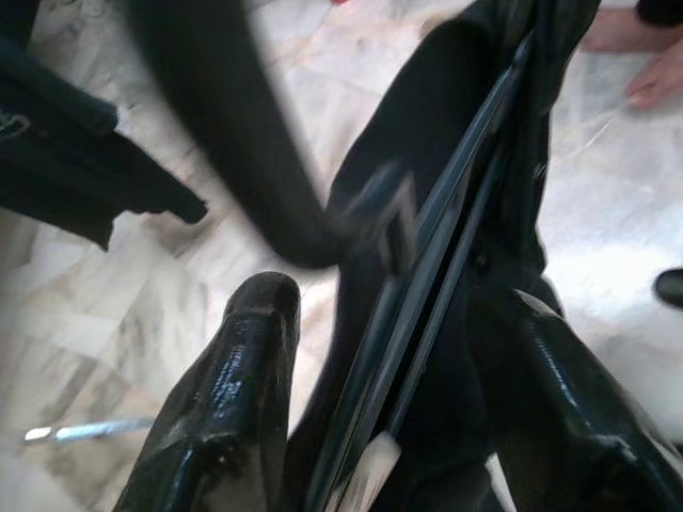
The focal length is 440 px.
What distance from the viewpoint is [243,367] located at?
6.3cm

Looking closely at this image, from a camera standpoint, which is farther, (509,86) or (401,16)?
(401,16)

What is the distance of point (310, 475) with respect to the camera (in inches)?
3.73

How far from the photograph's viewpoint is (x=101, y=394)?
3.576ft

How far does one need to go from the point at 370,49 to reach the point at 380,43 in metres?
0.028

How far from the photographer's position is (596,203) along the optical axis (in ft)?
2.564

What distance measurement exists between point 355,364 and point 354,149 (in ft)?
0.265

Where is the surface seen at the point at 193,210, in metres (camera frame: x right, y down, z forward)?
(-0.369, -0.112, 1.055)

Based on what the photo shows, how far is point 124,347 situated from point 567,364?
1.219 metres

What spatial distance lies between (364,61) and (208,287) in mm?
685

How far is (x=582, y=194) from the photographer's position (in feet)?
2.614

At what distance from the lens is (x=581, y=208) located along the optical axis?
0.790 m

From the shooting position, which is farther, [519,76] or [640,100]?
[640,100]

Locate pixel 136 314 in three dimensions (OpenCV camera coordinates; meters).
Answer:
(-0.544, 0.149, 1.124)

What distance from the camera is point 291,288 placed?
3.35 inches

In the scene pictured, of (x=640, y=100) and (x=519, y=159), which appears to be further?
(x=640, y=100)

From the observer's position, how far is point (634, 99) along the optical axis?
2.590 ft
